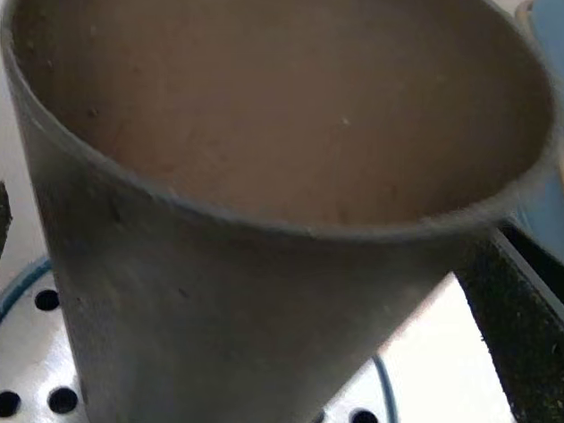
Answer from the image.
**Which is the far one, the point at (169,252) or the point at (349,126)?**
the point at (349,126)

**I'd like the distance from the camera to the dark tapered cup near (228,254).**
6.3 centimetres

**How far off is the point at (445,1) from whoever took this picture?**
10.7 centimetres

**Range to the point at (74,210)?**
6.9 centimetres

